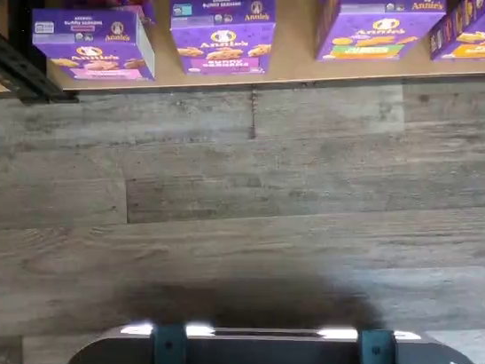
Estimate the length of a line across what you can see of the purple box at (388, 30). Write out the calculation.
Physical size ≈ 16.5 cm
Opposite edges: (317, 30), (429, 30)
Size in pixels = 429 − 317 = 112 px
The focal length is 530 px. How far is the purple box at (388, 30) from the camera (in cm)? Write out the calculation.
Distance = focal length × physical size / size in pixels = 530 × 16.5 / 112 = 78.1 cm
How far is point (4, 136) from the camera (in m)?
0.99
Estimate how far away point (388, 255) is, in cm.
94.3
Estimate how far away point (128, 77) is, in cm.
88.1
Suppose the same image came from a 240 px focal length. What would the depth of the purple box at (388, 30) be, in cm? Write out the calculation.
Distance = focal length × physical size / size in pixels = 240 × 16.5 / 112 = 35.4 cm
